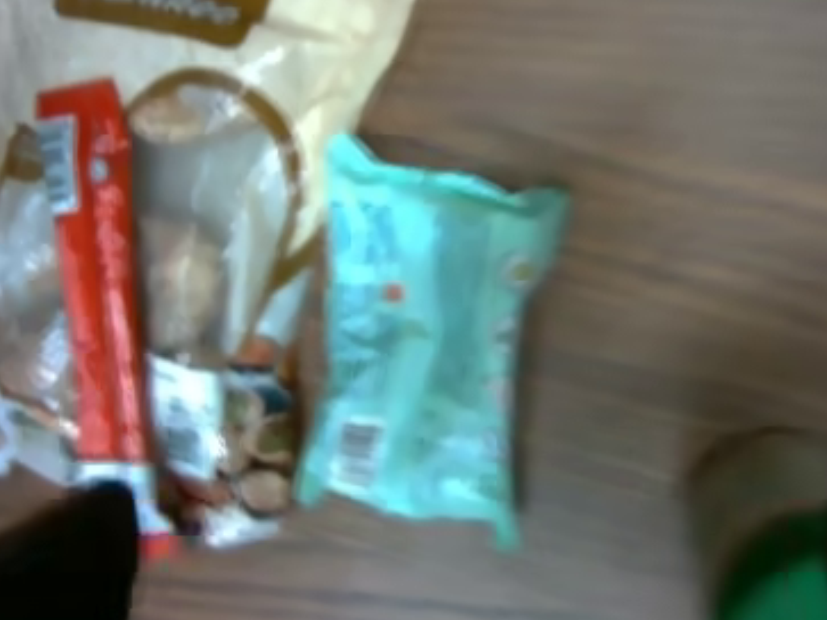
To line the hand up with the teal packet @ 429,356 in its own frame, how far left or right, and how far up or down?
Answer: The sideways and vertical offset from the gripper's axis to the teal packet @ 429,356 is 2.0 centimetres left and 5.6 centimetres down.
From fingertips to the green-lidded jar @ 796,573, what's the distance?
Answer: The gap between the jaw tips and the green-lidded jar @ 796,573 is about 10.9 centimetres.
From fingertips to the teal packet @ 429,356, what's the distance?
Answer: The gap between the jaw tips and the teal packet @ 429,356 is about 14.0 centimetres.
